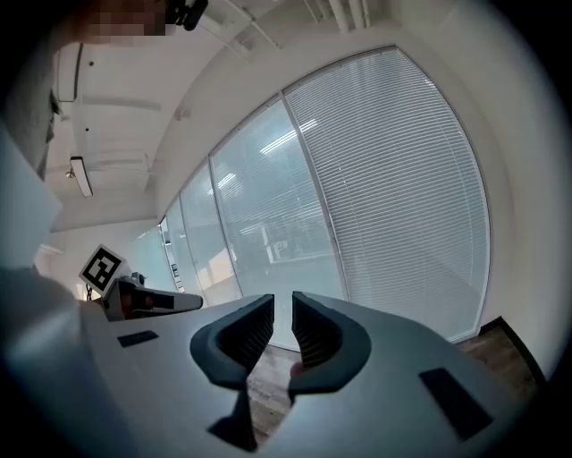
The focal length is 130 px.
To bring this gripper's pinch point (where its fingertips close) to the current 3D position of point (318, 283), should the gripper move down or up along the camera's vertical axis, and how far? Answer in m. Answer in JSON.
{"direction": "down", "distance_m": 0.367}

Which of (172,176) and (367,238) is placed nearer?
(367,238)

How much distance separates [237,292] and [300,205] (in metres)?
1.248

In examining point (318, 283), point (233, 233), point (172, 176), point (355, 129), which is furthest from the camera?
point (172, 176)

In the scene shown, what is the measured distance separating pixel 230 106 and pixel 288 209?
1.165 meters

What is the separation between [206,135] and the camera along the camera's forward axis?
1.238 m

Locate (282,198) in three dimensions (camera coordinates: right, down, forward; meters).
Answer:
(-0.013, -0.235, 1.037)

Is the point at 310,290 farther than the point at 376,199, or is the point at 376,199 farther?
the point at 310,290

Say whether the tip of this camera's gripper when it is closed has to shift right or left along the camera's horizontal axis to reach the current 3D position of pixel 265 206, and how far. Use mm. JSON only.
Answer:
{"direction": "left", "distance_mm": 150}

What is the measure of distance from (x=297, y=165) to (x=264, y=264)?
88.2 centimetres

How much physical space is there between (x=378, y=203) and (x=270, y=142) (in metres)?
0.953

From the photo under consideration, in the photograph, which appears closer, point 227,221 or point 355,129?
point 355,129

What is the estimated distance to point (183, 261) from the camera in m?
2.245

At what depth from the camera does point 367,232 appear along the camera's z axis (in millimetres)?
783

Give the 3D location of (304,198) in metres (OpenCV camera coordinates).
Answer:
(0.143, -0.217, 0.955)

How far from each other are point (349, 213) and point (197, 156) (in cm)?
188.2

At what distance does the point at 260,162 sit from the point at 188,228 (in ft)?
5.565

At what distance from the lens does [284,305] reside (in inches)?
45.53

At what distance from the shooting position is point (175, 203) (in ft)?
7.081

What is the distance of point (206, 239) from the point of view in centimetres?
165.7

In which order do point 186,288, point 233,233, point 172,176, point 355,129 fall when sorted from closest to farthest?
point 355,129 → point 233,233 → point 172,176 → point 186,288

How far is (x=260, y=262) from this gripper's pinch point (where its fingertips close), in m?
1.170

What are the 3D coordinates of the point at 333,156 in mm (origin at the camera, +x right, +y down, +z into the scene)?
(333, -481, 821)

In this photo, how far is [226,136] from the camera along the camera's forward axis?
127.6 centimetres

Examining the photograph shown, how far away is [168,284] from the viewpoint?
2877mm

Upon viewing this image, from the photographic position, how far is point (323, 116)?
0.797 metres

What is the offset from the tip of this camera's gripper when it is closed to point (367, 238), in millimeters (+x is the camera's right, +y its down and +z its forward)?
(543, 12, 681)
